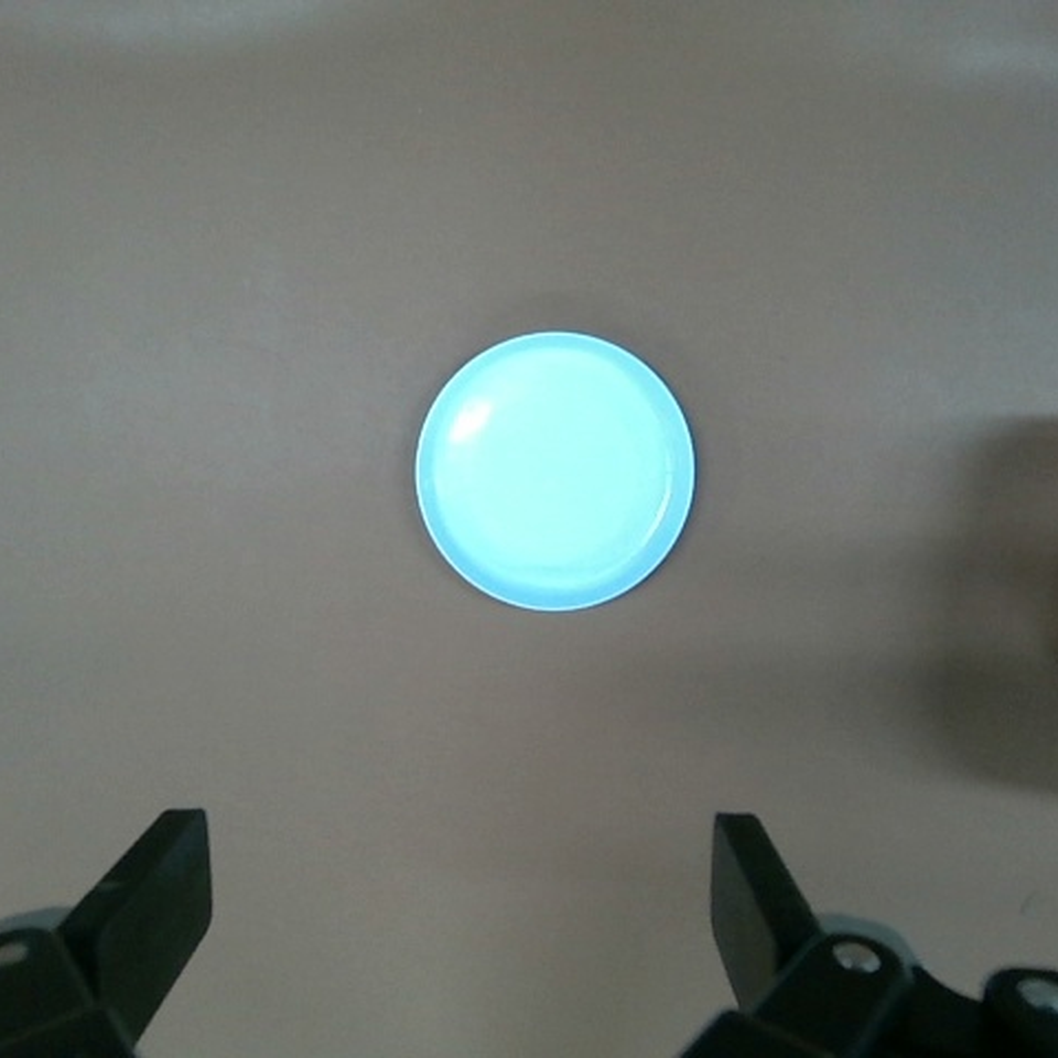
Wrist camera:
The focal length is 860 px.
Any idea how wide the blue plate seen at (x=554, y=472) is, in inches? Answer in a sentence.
To fit around the blue plate seen at (x=554, y=472), the fingers should spread 7.3in.
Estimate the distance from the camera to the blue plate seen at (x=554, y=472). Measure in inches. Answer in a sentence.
The z-distance from the camera to the blue plate seen at (x=554, y=472) is 23.0in.
